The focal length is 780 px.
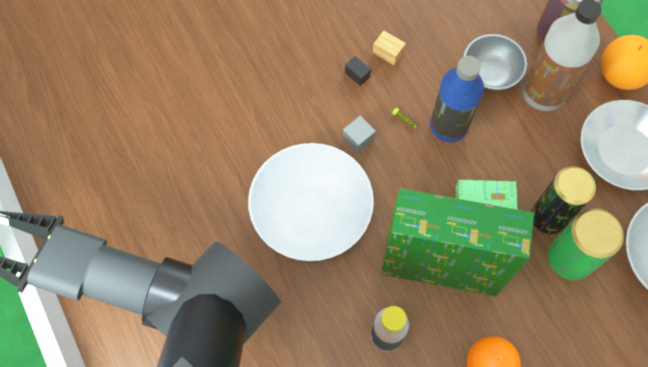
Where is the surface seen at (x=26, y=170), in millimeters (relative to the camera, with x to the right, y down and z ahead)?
(-441, -20, 1154)

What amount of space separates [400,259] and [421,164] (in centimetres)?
20.1

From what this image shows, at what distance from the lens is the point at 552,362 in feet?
3.445

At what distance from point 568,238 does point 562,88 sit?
239 millimetres

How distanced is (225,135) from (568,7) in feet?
1.757

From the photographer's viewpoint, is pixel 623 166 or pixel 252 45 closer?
pixel 623 166

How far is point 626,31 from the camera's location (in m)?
2.233

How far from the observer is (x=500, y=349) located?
995 mm

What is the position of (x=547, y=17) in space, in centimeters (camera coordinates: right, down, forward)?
(34.0, -25.1, 118.2)

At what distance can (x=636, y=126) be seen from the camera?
117.2 centimetres

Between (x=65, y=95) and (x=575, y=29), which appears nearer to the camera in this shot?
(x=575, y=29)

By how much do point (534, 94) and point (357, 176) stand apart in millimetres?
298

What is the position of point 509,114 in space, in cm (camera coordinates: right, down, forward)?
(28.3, -10.5, 118.6)

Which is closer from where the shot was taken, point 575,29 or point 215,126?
point 575,29

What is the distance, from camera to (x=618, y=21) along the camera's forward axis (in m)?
2.245

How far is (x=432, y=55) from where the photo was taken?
1224 mm

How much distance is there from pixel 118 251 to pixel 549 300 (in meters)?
0.588

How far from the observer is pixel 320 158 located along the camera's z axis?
113.1cm

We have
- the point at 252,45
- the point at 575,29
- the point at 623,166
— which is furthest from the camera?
the point at 252,45

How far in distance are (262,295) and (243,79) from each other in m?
0.454

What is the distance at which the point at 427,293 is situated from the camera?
1.085 metres

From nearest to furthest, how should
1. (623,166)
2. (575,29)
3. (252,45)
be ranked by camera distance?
1. (575,29)
2. (623,166)
3. (252,45)

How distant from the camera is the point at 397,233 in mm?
915
